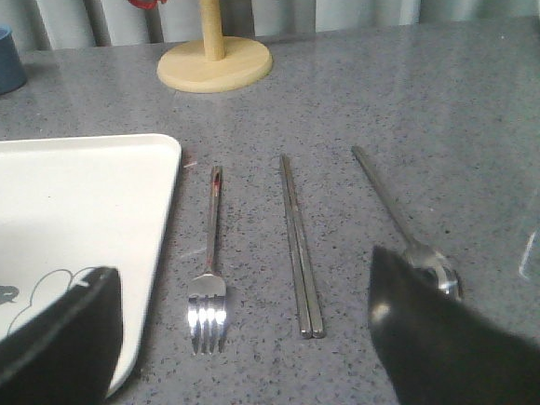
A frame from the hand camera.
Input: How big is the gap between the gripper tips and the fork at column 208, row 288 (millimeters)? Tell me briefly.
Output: roughly 190 mm
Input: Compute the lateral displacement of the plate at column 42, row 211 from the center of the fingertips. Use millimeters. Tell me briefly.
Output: Approximately 170 mm to the left.
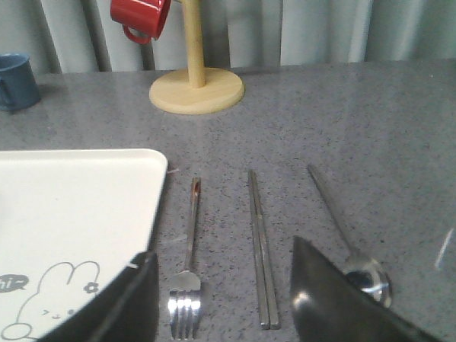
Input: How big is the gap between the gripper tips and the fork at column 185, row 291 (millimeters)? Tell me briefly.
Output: roughly 193 mm
